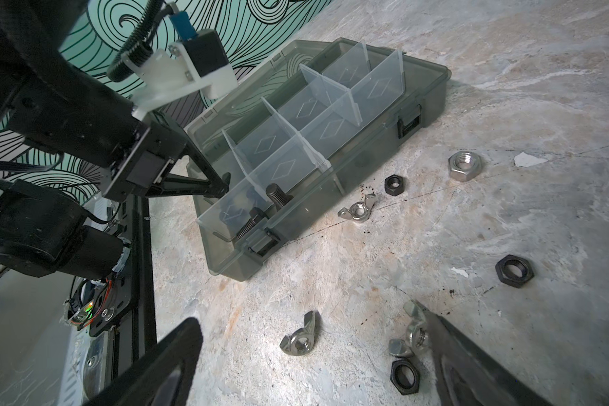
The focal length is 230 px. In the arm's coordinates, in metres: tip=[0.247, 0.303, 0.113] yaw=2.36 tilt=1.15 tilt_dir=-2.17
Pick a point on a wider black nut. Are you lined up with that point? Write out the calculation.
Wider black nut: at (516, 280)
Where the gripper would land if it went straight down: (363, 353)
Gap right in the image ≈ 0.112 m
Gap up in the image ≈ 0.035 m
Image right, in the arm's axes = (cos(yaw), sin(yaw)) = (cos(2.36), sin(2.36)) = (-0.710, 0.704)
Image up, in the arm's axes = (-sin(yaw), cos(yaw)) = (-0.704, -0.710)
Move = gap right * image right + gap up * image up = 0.112 * (-0.710, 0.704) + 0.035 * (-0.704, -0.710) = (-0.104, 0.054) m
Target = tip + move = (0.247, 0.303) + (-0.104, 0.054) = (0.143, 0.357) m
Length of the move = sqrt((-0.104)^2 + 0.054^2) = 0.117 m
Lined up (within 0.02 m)? 0.117 >= 0.02, so no
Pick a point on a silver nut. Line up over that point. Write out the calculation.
Silver nut: at (466, 163)
Where the gripper would land if it went straight down: (363, 353)
Gap right in the image ≈ 0.120 m
Gap up in the image ≈ 0.139 m
Image right, in the arm's axes = (cos(yaw), sin(yaw)) = (cos(2.36), sin(2.36)) = (-0.710, 0.704)
Image up, in the arm's axes = (-sin(yaw), cos(yaw)) = (-0.704, -0.710)
Move = gap right * image right + gap up * image up = 0.120 * (-0.710, 0.704) + 0.139 * (-0.704, -0.710) = (-0.183, -0.014) m
Target = tip + move = (0.247, 0.303) + (-0.183, -0.014) = (0.064, 0.289) m
Length of the move = sqrt((-0.183)^2 + (-0.014)^2) = 0.184 m
Lined up already (within 0.02 m)? 0.184 >= 0.02, so no
